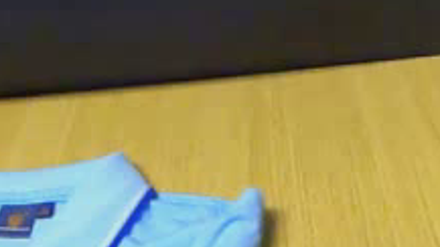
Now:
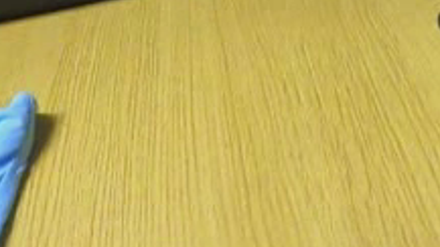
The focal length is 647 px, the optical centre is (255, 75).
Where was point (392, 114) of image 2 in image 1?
out of view
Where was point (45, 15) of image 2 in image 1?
[221, 78]
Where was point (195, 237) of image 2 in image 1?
out of view
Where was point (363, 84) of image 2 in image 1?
out of view
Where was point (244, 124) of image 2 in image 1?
out of view
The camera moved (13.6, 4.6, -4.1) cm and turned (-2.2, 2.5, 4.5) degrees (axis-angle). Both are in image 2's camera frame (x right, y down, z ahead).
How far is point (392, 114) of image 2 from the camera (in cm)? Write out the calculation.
Match in image 1: out of view, so can't triangulate
Depth ≈ 37.6 cm
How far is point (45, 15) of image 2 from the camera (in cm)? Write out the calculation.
Match in image 1: (221, 78)
Lens distortion: too large to triangulate
Depth ≈ 55.0 cm
